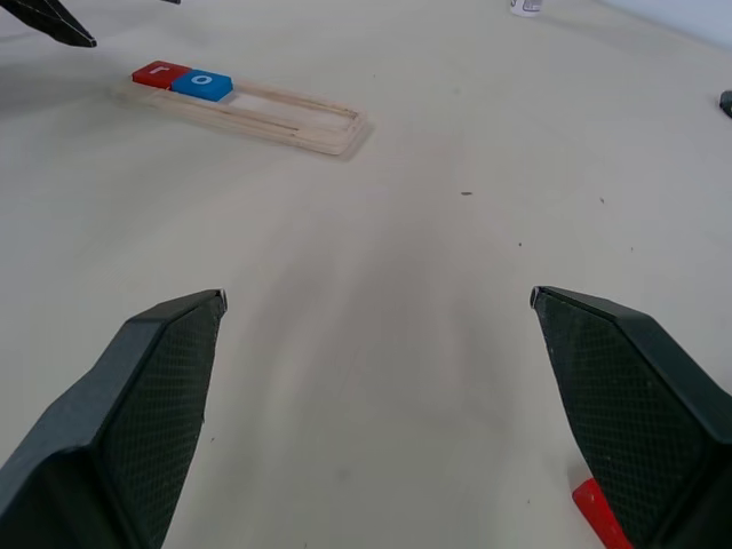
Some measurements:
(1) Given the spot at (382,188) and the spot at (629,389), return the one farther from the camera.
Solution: The spot at (382,188).
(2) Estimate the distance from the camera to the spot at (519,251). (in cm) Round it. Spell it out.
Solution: Twenty-one centimetres.
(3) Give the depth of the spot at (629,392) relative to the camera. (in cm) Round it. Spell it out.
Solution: Seven centimetres.
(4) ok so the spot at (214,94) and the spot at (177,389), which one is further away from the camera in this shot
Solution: The spot at (214,94).
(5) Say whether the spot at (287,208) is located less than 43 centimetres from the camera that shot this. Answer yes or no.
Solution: Yes.
